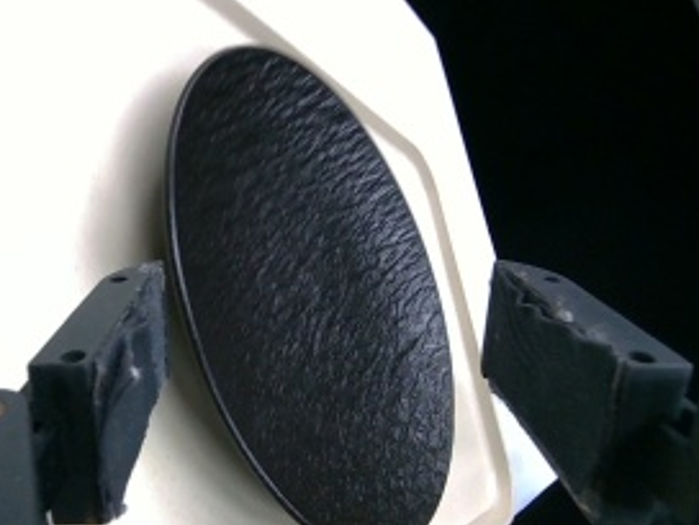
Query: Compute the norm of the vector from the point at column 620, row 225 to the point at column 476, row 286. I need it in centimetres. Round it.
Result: 55 cm
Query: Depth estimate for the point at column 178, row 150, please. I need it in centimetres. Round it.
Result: 17 cm
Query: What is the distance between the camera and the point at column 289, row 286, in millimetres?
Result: 217 mm
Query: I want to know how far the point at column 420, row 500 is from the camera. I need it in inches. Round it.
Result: 9 in
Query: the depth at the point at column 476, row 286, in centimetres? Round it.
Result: 51 cm
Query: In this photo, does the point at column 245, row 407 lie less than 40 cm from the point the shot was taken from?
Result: Yes
